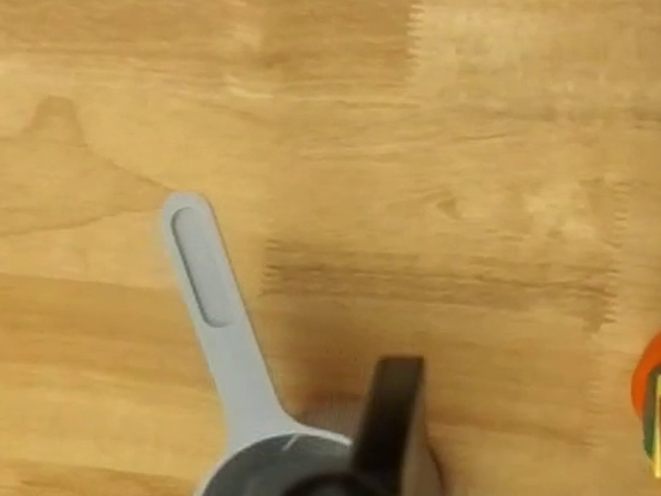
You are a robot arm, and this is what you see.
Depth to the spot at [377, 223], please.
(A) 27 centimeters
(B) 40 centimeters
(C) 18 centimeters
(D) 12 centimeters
B
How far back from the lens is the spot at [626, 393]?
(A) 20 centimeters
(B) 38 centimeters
B
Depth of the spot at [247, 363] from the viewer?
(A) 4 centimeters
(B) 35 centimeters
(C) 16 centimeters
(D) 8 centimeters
B
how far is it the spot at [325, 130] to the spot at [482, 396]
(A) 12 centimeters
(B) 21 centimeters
A
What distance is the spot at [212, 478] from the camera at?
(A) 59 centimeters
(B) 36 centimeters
B
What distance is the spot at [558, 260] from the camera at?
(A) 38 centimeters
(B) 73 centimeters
A
